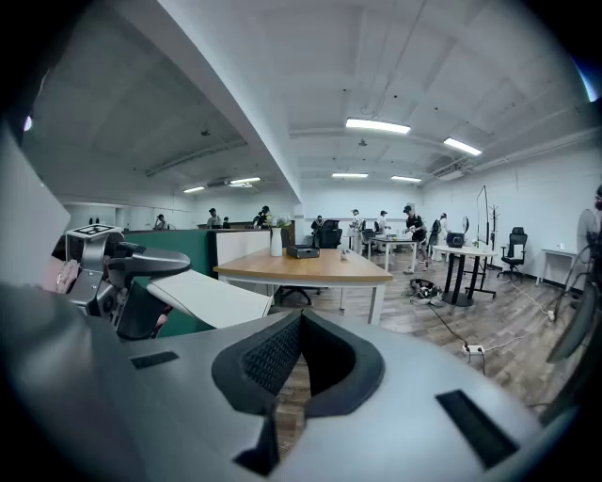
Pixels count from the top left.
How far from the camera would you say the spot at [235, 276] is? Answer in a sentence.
Measured from the camera, the spot at [235, 276] is 116.5 centimeters away.
